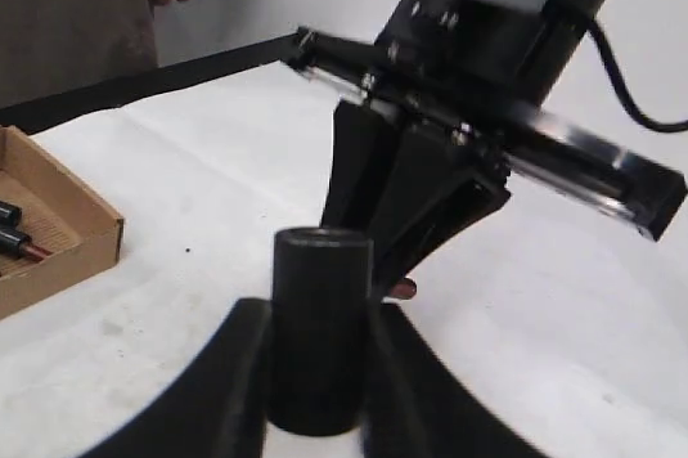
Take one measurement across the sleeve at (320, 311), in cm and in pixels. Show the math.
True span ≈ 3.6 cm
Edge pixels: (316, 436), (324, 228)
Span in the image = √((324 − 316)² + (436 − 228)²) = 208 px
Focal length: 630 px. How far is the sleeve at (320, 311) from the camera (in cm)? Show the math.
Depth = focal length × true span ÷ span in the image = 630 × 3.6 ÷ 208 = 10.9 cm
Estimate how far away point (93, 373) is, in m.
0.378
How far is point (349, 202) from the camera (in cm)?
22.6
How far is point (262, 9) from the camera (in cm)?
97.5
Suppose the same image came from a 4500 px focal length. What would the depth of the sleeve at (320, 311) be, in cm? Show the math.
Depth = focal length × true span ÷ span in the image = 4500 × 3.6 ÷ 208 = 77.9 cm
